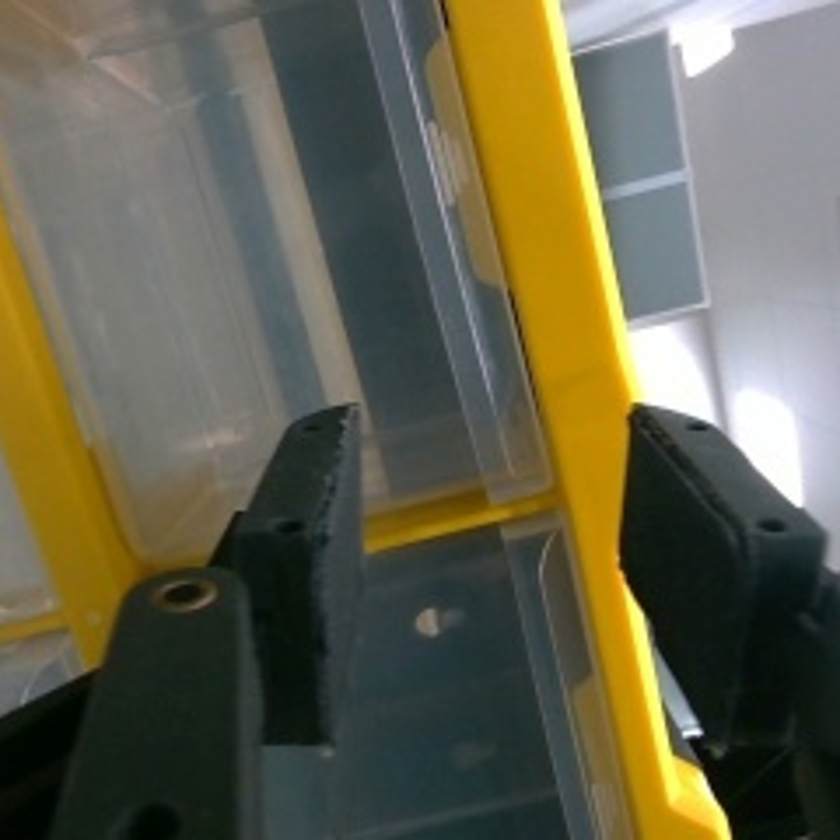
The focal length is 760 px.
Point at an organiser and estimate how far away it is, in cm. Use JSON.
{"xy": [225, 141], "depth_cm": 13.0}
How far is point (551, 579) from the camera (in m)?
0.136
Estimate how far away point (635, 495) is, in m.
0.098
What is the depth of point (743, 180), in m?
2.481
